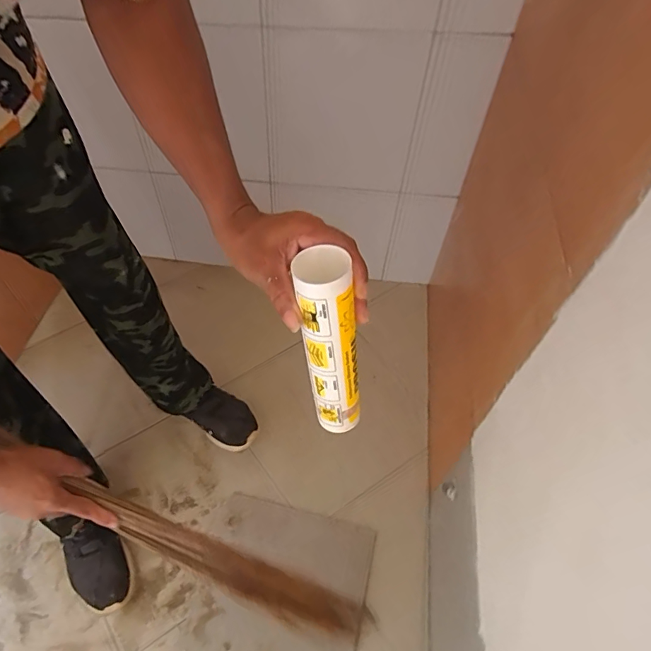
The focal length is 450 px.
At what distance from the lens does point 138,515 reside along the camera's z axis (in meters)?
0.552

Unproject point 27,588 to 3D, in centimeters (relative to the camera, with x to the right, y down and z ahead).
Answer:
(-61.8, 54.5, 78.7)

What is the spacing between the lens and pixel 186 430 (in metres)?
1.039

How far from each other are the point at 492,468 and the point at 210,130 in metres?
0.536

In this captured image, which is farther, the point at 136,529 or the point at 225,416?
the point at 225,416

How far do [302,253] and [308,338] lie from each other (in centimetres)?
7.5

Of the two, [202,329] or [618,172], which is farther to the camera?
[202,329]

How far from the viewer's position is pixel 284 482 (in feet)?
3.174

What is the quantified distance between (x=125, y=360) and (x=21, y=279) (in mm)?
441

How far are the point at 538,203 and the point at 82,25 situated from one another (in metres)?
0.951

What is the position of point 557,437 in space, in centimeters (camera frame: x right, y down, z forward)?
(22.7, 11.6, 45.7)

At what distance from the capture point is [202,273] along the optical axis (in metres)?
1.420

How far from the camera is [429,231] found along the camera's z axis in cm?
125.9

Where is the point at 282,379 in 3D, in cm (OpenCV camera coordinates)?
(-12.5, 15.7, 121.3)

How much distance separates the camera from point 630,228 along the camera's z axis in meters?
0.420

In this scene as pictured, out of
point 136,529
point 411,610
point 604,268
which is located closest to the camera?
point 604,268

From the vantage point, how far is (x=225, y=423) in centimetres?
94.1

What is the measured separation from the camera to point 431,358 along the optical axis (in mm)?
1195

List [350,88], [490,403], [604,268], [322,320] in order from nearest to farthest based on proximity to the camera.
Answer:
[322,320] → [604,268] → [490,403] → [350,88]

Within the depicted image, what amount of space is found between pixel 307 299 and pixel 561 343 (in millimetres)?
286

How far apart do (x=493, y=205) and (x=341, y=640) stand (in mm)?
811

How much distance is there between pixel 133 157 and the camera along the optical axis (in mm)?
1208
